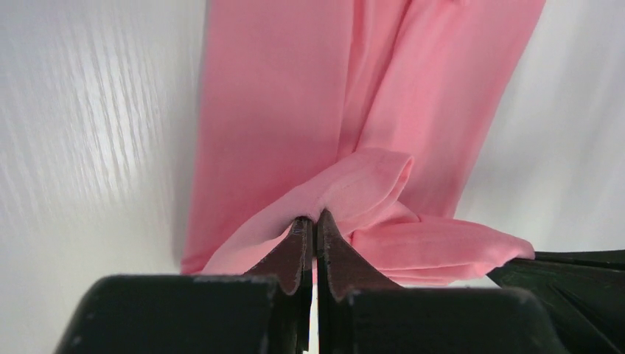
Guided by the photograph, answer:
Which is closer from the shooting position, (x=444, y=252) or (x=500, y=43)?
(x=444, y=252)

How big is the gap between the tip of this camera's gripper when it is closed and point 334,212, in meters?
0.011

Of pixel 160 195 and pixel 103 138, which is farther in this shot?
pixel 160 195

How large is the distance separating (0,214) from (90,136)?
2.37 inches

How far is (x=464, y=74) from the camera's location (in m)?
0.230

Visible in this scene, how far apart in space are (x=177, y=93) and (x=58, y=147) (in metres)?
0.064

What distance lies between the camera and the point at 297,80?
18.5cm

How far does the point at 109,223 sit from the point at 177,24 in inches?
4.59

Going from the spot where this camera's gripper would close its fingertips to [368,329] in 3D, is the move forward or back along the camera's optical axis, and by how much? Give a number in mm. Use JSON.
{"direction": "back", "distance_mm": 117}

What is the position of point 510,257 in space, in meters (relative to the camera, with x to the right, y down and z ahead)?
(0.120, 0.048, 0.198)

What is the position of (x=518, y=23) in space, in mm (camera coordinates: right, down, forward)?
(147, -114, 230)

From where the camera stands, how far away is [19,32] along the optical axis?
13.8 cm

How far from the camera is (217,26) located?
6.43 inches

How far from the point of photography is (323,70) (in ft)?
0.613

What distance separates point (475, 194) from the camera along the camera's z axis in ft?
0.946

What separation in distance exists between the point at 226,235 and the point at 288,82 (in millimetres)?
103

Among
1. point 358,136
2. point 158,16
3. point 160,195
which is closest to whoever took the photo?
point 158,16

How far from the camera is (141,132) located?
0.558 feet

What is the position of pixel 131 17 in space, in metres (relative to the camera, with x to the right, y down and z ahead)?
(-0.089, -0.077, 0.149)

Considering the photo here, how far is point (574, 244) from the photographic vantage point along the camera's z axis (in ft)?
1.297

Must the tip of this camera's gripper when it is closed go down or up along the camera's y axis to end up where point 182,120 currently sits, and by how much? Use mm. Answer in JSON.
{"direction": "up", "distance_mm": 50}

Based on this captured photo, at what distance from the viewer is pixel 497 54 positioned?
0.234 metres

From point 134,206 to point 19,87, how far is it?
76 millimetres

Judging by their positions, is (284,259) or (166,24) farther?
(166,24)

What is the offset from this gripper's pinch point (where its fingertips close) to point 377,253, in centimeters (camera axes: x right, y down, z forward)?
(3.8, 2.8, 4.9)

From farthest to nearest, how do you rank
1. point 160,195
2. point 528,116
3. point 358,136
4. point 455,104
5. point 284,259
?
point 528,116 > point 455,104 > point 358,136 > point 160,195 > point 284,259

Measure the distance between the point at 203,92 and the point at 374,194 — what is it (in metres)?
0.108
